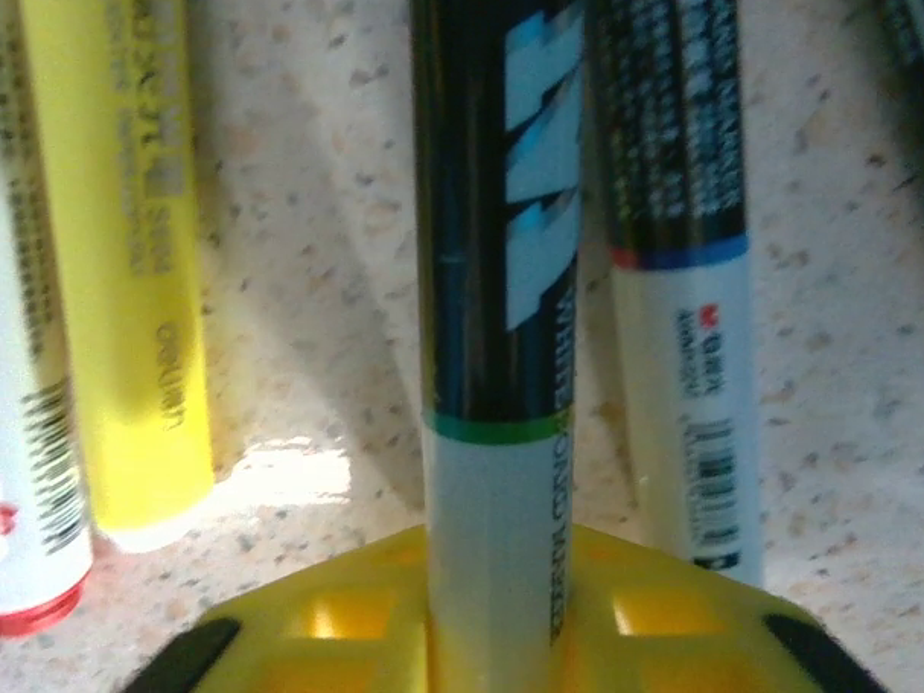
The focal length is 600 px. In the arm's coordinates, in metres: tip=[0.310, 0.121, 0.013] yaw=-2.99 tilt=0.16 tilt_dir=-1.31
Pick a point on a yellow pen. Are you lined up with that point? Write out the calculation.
Yellow pen: at (102, 22)
Going straight down, the gripper lands at: (498, 543)
Error right in the image ≈ -0.038 m
Error up in the image ≈ 0.074 m
Image right, in the arm's axes = (cos(yaw), sin(yaw)) = (cos(-2.99), sin(-2.99)) = (-0.989, -0.151)
Image up, in the arm's axes = (-sin(yaw), cos(yaw)) = (0.151, -0.989)
Move = error right × image right + error up × image up = -0.038 × (-0.989, -0.151) + 0.074 × (0.151, -0.989) = (0.049, -0.067) m
New position = tip + move = (0.310, 0.121) + (0.049, -0.067) = (0.359, 0.054) m
Distance to move = √(0.049² + (-0.067)²) = 0.083 m
Lined up (within 0.02 m)? 0.083 ≥ 0.02, so no
